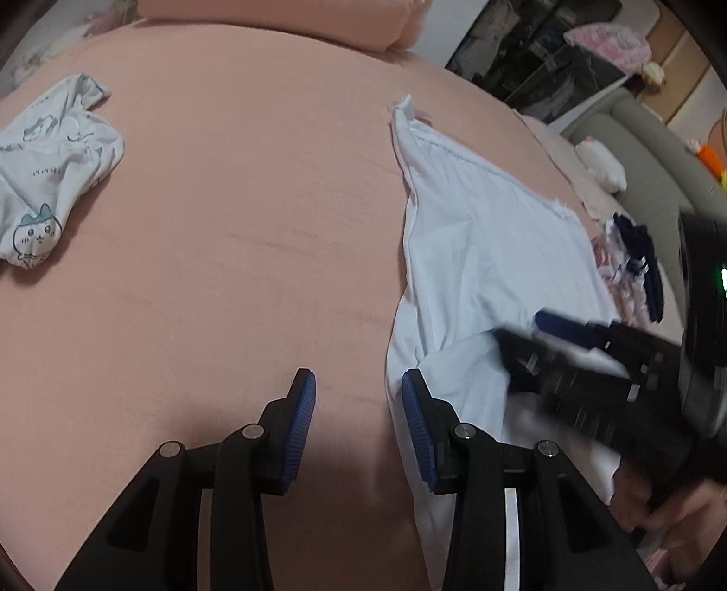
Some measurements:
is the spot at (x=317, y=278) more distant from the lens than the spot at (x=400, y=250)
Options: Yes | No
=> No
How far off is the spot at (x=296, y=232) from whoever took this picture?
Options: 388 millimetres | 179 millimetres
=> 179 millimetres
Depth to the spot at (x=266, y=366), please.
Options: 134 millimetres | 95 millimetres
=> 134 millimetres
